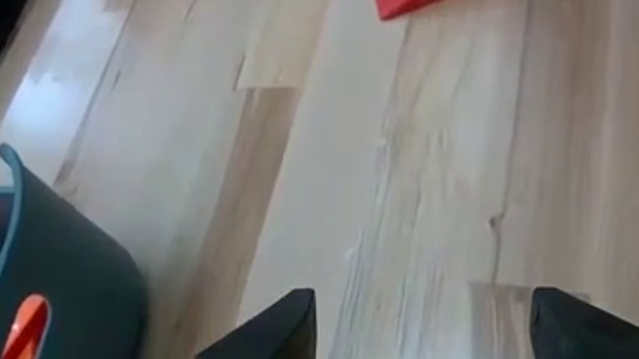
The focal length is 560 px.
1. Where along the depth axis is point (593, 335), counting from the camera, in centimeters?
8 centimeters
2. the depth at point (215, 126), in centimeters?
28 centimeters
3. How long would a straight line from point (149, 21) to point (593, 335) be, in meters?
0.31 meters
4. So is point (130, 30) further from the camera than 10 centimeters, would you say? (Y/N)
Y
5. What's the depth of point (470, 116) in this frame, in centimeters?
22 centimeters
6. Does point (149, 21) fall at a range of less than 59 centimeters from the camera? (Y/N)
Y
